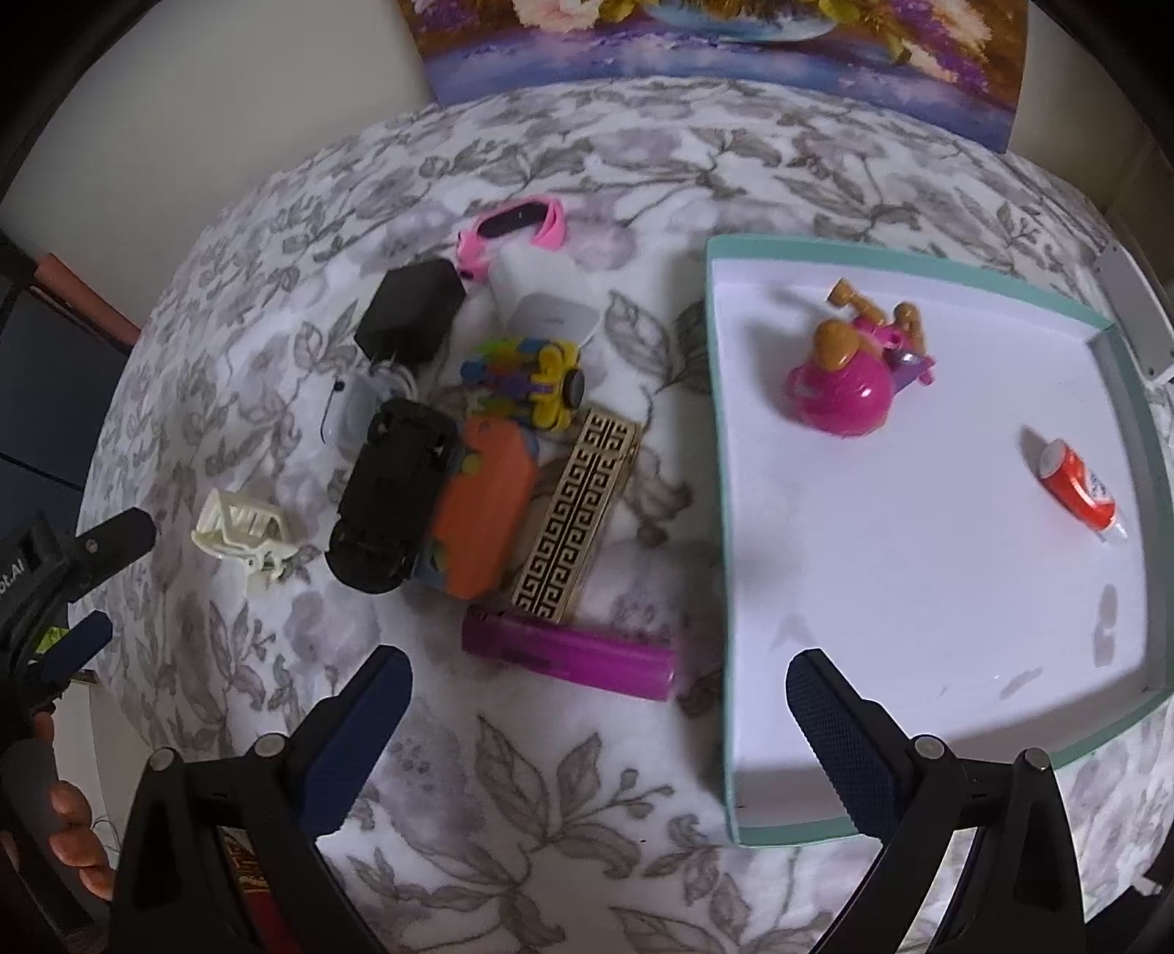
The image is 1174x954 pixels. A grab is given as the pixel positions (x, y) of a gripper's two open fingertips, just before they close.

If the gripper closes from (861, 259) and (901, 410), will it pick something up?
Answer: No

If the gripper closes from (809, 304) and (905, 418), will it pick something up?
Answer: Yes

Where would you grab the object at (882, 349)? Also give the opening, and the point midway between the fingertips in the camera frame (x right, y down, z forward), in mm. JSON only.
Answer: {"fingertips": [[796, 306], [908, 425]], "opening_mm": 69, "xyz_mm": [106, -63, 156]}

